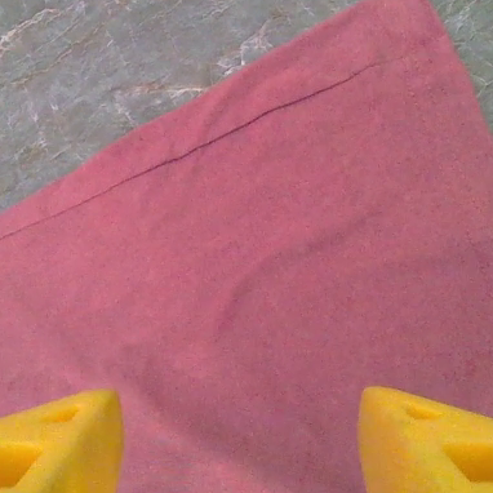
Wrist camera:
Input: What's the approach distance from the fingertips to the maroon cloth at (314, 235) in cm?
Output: 11.3cm or so.
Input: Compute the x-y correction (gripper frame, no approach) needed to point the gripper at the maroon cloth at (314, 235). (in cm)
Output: Go 3.1cm right and 2.2cm down.
